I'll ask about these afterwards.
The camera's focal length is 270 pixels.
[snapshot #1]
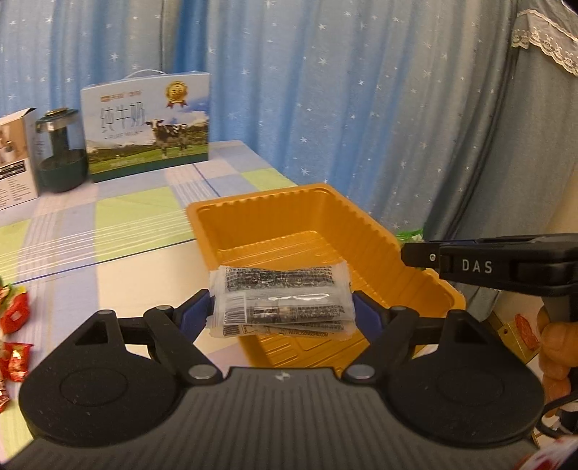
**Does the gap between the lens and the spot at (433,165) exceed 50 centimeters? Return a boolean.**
true

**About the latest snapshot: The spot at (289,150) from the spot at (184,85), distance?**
~44.9 centimeters

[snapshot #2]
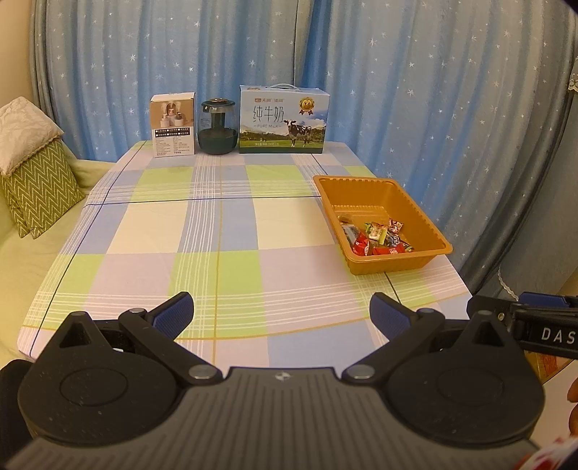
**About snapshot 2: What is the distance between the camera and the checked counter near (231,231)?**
~51.9 centimeters

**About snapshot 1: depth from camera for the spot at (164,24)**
~48.0 centimeters

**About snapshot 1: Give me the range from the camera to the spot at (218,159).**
~60.5 centimeters

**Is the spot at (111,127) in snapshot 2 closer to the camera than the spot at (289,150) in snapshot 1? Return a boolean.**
false

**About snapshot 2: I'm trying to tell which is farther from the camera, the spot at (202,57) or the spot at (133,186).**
the spot at (202,57)

